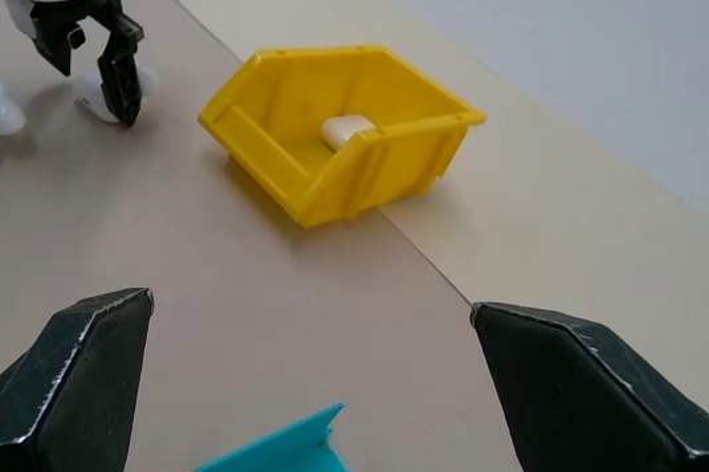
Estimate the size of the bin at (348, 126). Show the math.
Physical size ≈ 15.0 cm
Edges: (273, 51), (415, 192)
Apparent size = √((415 - 273)² + (192 - 51)²) = 200 px
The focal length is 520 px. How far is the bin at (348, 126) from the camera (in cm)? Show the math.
Distance from the camera = focal length · physical size / apparent size = 520 · 15.0 / 200 = 39.0 cm
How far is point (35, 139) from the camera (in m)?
0.353
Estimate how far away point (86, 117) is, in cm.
38.7
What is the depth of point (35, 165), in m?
0.334
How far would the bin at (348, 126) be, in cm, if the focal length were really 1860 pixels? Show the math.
Distance from the camera = focal length · physical size / apparent size = 1860 · 15.0 / 200 = 139.5 cm
